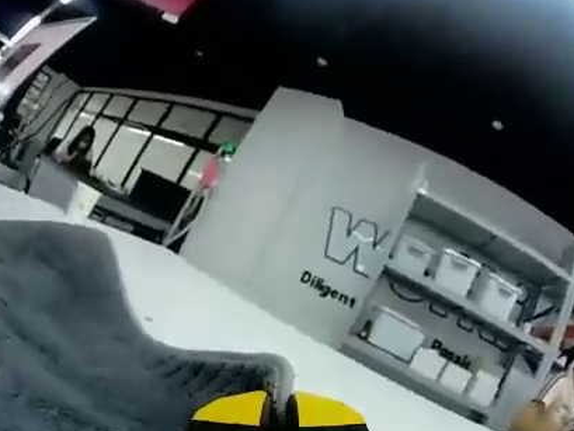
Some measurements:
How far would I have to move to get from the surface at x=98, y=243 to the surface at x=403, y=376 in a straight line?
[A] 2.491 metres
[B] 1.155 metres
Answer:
A
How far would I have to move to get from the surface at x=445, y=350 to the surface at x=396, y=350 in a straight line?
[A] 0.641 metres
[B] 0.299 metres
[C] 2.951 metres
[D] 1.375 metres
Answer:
A
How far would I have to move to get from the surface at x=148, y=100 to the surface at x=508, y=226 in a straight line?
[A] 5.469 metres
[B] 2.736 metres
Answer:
A
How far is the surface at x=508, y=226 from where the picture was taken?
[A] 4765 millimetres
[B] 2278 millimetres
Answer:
B
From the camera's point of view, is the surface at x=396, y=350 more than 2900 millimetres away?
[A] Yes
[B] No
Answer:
B
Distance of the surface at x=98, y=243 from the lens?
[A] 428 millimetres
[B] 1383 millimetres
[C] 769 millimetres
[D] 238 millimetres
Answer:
D
